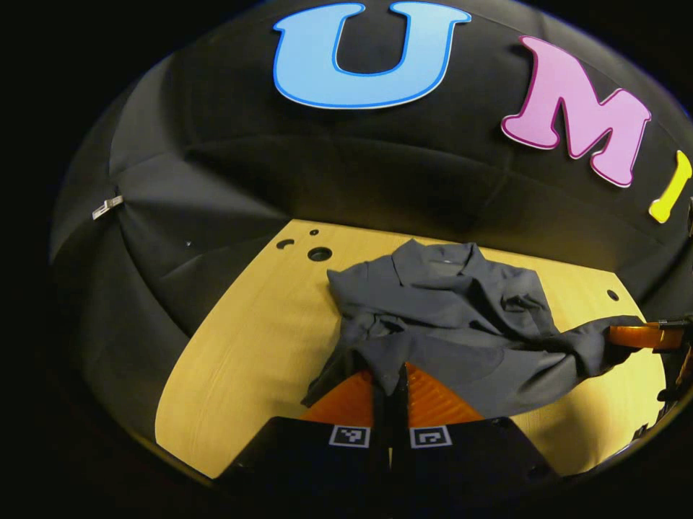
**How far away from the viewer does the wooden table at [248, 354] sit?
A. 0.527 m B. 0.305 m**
B.

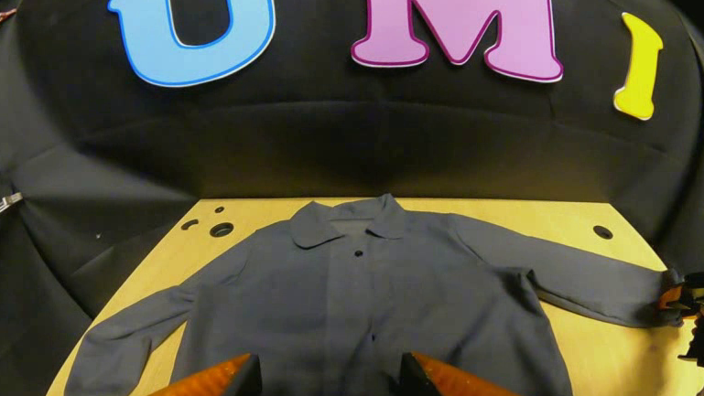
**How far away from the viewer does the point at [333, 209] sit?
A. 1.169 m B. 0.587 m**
B.

